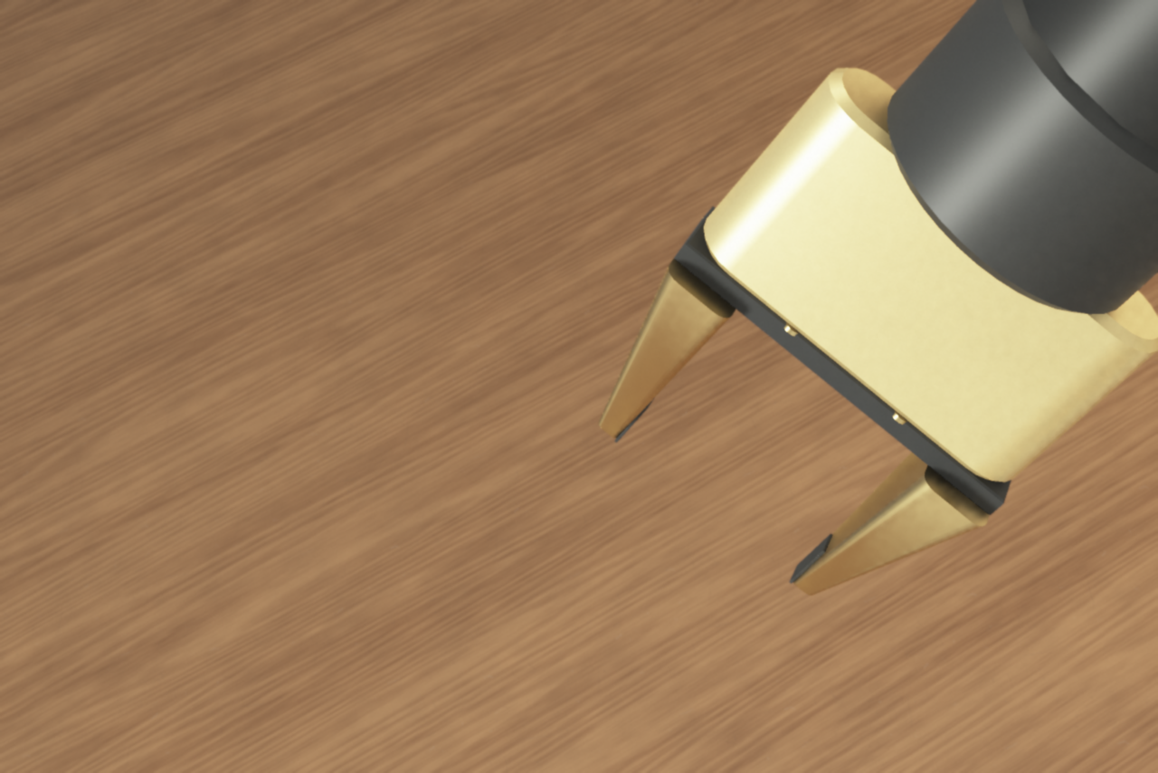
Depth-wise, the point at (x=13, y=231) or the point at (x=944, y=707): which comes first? the point at (x=944, y=707)
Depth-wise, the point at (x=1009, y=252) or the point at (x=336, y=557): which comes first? the point at (x=1009, y=252)
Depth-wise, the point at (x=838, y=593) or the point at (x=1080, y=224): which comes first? the point at (x=1080, y=224)
